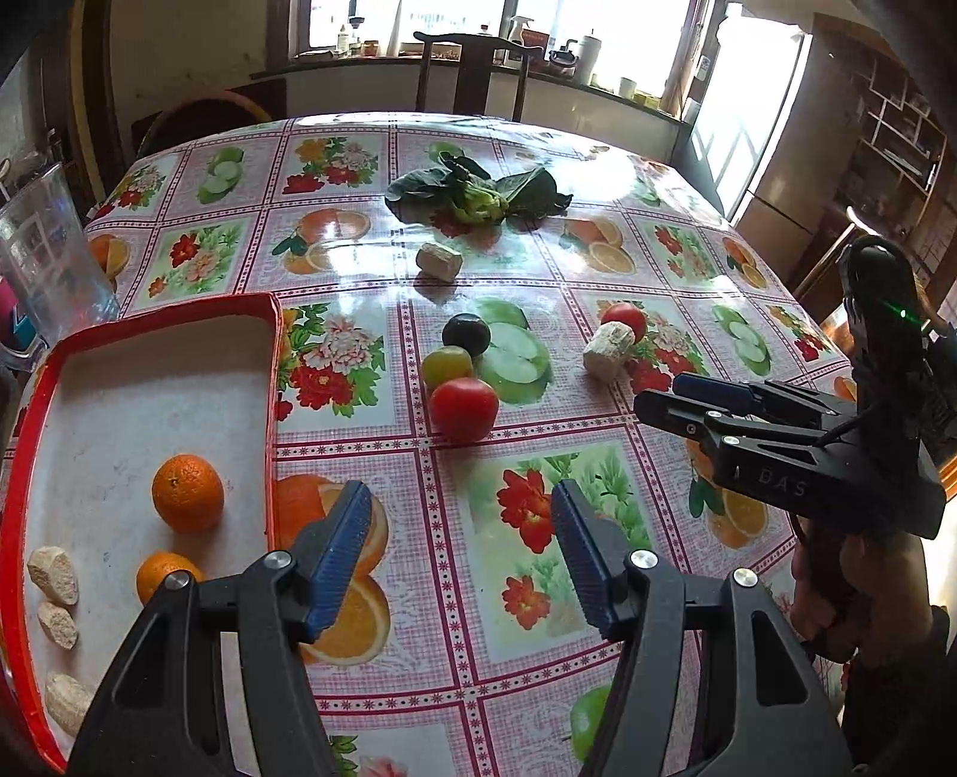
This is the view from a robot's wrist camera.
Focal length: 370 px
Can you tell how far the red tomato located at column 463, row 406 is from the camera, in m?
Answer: 0.168 metres from the camera.
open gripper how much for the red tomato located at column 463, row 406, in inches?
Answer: Best guess: 1.3 inches.
